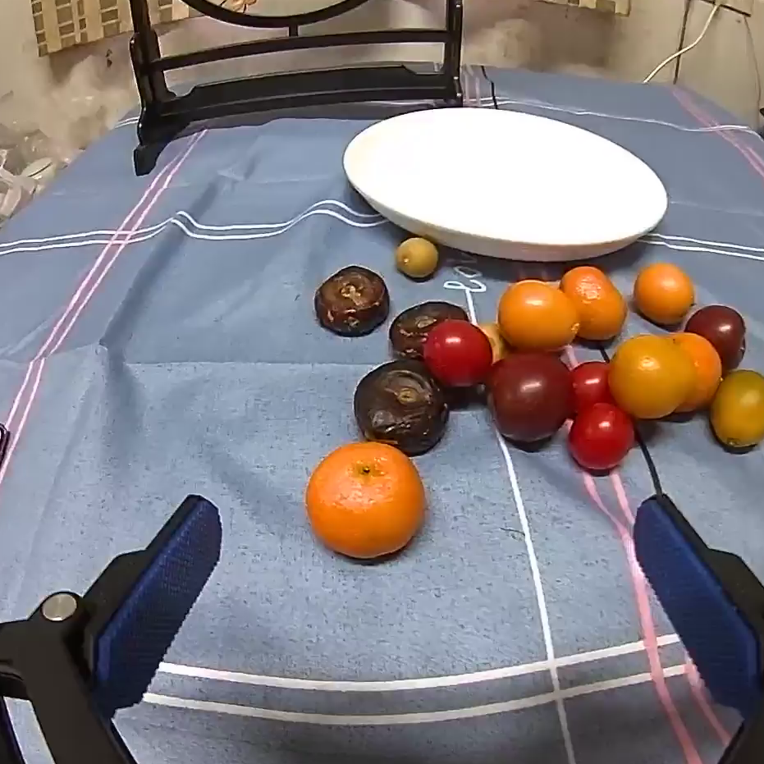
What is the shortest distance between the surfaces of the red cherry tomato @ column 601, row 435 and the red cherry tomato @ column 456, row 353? 44 mm
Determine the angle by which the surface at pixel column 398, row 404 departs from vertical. 82°
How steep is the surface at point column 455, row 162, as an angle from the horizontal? 5°
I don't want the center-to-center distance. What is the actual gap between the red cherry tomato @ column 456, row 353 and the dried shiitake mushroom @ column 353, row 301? 53 mm
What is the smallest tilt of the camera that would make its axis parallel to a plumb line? 41°
